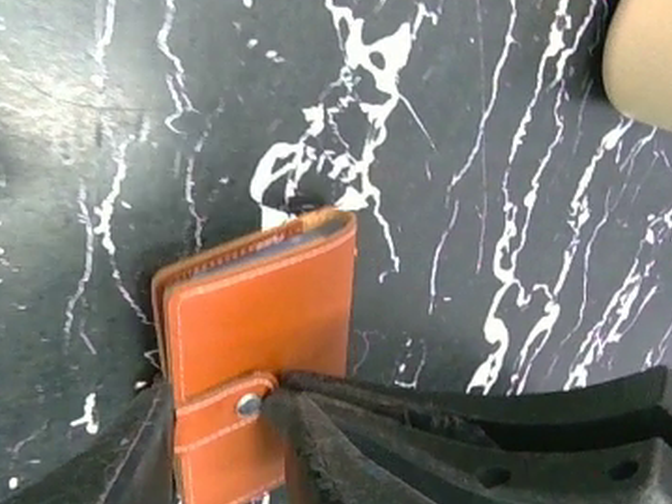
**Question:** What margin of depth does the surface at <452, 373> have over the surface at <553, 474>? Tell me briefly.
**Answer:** Just about 16.8 cm.

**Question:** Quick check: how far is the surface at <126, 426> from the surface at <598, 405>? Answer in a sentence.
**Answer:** It's about 15.0 cm.

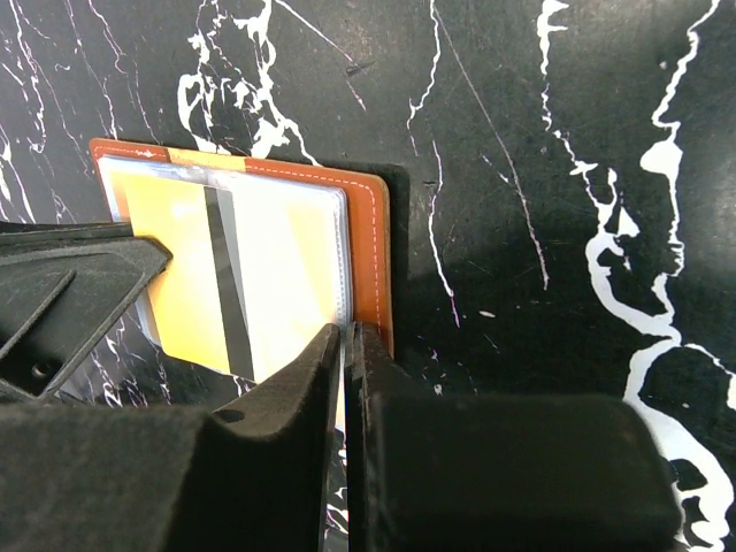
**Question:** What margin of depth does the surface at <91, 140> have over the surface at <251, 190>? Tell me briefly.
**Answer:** Just about 6.2 cm.

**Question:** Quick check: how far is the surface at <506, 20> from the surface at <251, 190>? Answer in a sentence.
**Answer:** It's about 8.8 cm.

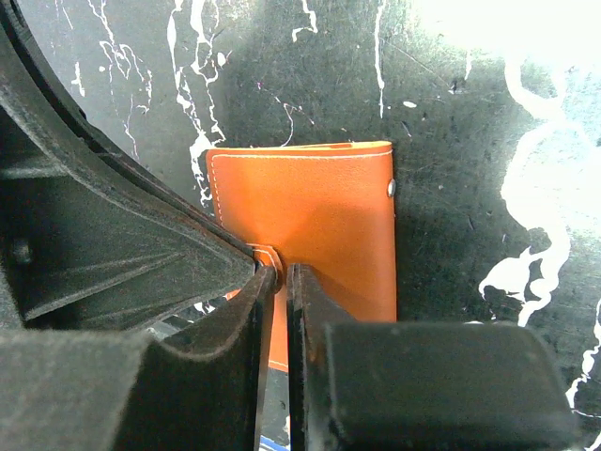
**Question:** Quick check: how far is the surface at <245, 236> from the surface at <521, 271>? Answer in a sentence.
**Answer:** It's about 10.6 cm.

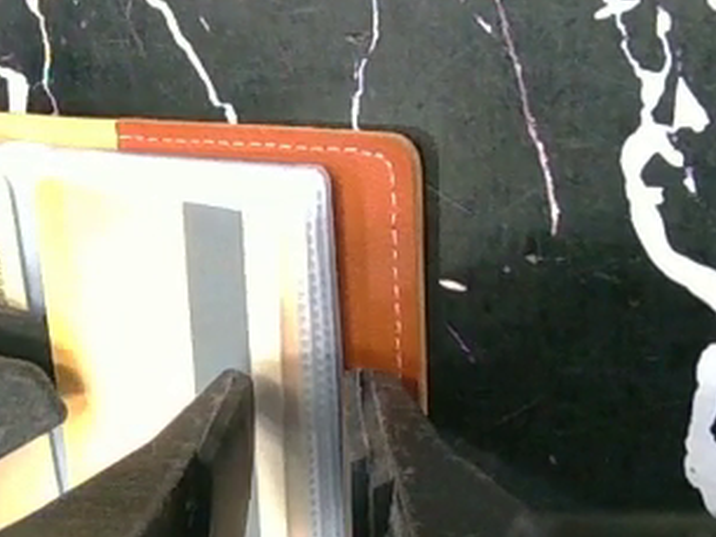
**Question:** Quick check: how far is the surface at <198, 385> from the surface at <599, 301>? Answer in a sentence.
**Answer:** It's about 7.1 cm.

